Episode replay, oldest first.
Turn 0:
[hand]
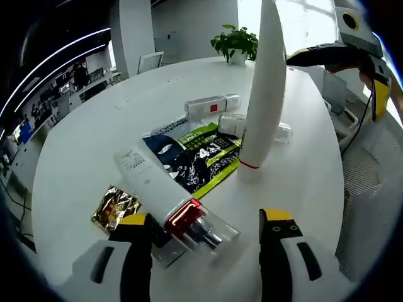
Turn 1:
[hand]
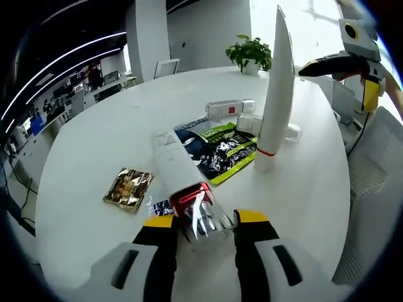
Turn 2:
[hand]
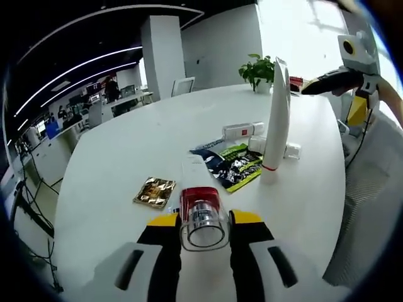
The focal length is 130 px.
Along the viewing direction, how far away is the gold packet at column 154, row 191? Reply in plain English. Estimated at 214 mm.
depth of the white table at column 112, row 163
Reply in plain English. Approximately 298 mm.
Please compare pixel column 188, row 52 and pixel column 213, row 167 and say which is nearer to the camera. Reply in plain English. Pixel column 213, row 167.
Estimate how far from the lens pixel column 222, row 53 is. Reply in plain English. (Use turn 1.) Maybe 2200 mm.
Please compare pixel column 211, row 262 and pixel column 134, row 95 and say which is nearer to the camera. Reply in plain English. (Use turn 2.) Should be pixel column 211, row 262.
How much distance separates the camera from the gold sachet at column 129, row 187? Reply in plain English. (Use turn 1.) Roughly 153 mm from the viewpoint.
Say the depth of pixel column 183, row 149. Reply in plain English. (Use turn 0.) I'd say 191 mm.
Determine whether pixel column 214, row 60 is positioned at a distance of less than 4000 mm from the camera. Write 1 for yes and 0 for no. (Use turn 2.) 1
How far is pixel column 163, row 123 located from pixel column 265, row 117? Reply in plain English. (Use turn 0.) About 210 mm apart.
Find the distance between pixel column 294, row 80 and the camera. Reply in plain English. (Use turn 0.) The camera is 580 mm from pixel column 294, row 80.
